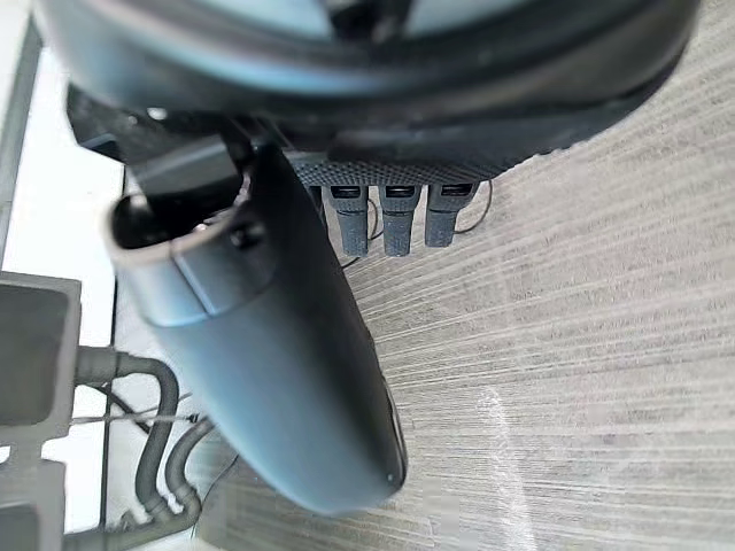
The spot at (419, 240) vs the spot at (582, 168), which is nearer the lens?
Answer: the spot at (582, 168)
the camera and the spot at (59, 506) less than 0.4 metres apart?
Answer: no
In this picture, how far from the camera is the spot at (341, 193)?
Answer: approx. 0.117 metres
